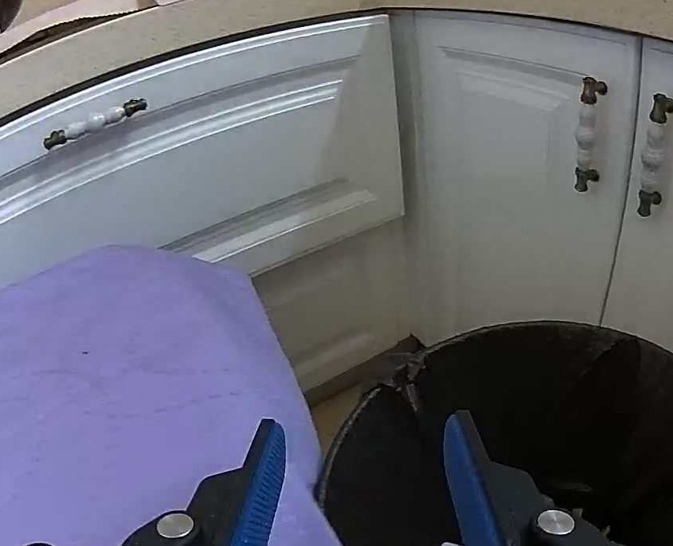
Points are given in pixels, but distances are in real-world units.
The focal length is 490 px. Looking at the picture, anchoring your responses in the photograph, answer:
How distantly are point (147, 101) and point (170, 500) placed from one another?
45.5 cm

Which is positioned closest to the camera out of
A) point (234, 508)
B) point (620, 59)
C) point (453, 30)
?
point (234, 508)

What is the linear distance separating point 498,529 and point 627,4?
1.360 feet

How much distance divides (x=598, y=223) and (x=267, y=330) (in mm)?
361

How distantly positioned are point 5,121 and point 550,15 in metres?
0.580

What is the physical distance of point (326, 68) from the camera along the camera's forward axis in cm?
58.0

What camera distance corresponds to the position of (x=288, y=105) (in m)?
0.580

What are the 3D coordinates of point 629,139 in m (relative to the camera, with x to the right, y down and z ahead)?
(0.272, -0.132, 0.385)

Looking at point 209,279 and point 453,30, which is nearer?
point 209,279

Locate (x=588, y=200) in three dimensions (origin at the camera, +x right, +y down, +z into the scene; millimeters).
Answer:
(265, -82, 462)

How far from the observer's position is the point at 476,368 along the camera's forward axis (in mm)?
323

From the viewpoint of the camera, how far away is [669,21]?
278mm

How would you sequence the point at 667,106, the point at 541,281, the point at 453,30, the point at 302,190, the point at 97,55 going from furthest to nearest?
the point at 302,190, the point at 541,281, the point at 453,30, the point at 97,55, the point at 667,106

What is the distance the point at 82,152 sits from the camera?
47.6 centimetres

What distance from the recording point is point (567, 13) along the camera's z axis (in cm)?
36.6

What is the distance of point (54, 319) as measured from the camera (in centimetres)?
27.6

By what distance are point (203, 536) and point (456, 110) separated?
0.606 m

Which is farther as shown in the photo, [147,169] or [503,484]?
[147,169]

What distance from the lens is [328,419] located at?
877mm

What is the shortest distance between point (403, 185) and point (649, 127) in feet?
1.518

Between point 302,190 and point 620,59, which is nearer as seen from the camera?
point 620,59

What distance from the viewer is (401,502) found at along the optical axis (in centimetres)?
29.1

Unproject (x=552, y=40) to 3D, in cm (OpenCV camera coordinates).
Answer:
(21.3, -24.1, 41.7)
